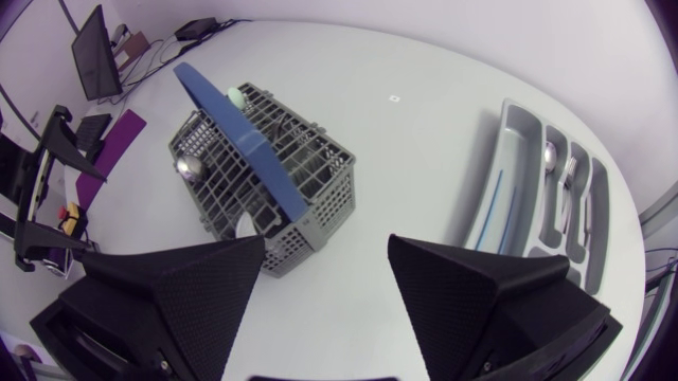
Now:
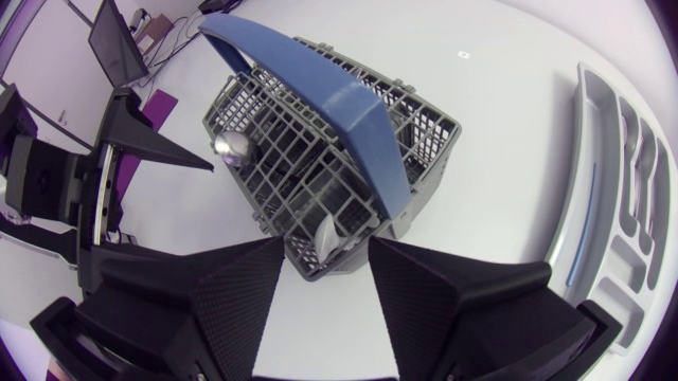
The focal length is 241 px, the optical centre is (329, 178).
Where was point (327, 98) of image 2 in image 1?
[239, 138]
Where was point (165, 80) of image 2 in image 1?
[136, 101]
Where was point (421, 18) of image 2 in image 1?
[363, 65]
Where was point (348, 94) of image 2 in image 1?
[249, 137]
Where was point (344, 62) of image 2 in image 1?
[278, 108]
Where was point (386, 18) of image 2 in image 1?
[333, 64]
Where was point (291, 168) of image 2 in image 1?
[229, 185]
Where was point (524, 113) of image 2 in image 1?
[443, 148]
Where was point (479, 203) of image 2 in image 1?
[391, 224]
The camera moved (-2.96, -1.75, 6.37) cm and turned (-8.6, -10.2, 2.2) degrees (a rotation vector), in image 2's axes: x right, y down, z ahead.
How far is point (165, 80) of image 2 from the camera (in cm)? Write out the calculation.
In image 1: (136, 101)
Lens distortion: too large to triangulate
Depth by eye ≈ 63.8 cm
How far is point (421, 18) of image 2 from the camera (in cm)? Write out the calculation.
In image 1: (363, 65)
Lens distortion: too large to triangulate
Depth by eye ≈ 36.7 cm
